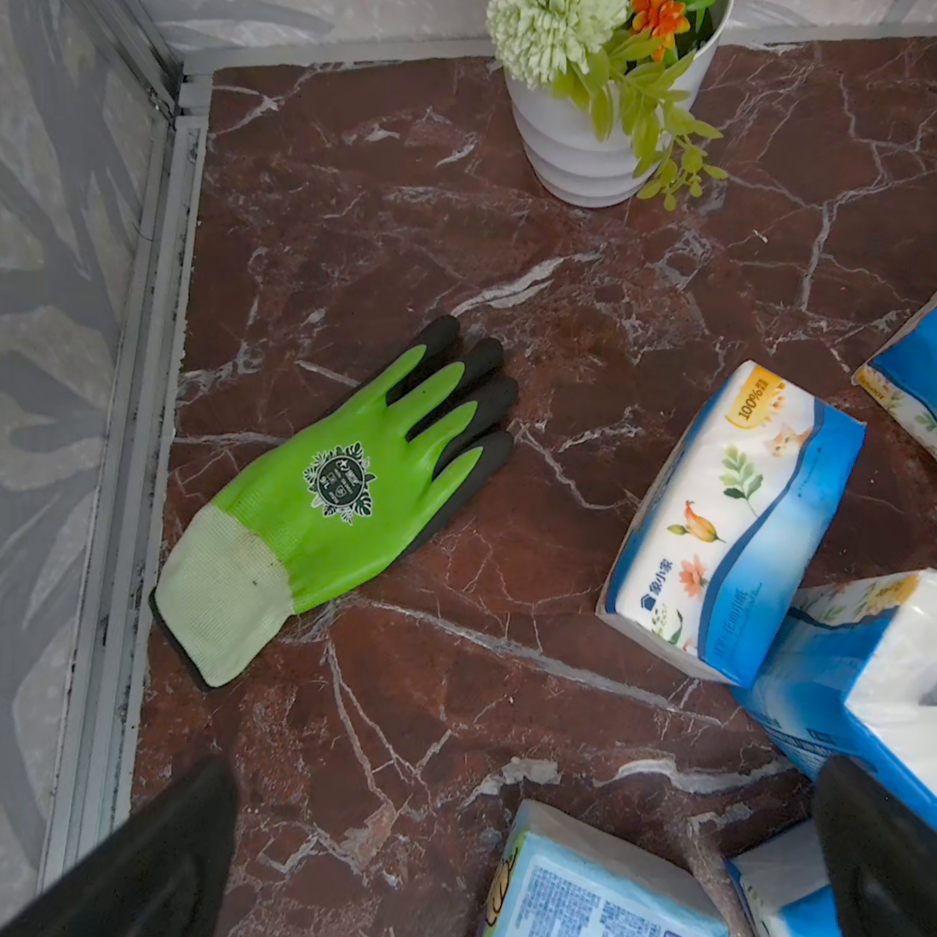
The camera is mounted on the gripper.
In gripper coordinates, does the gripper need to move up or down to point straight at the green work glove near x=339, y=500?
Down.
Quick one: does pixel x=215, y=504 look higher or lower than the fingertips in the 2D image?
Higher.
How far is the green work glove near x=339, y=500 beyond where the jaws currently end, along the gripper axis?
About 22.8 cm.
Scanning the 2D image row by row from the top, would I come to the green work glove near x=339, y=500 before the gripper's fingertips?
Yes.
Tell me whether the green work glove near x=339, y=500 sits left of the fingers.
Yes.
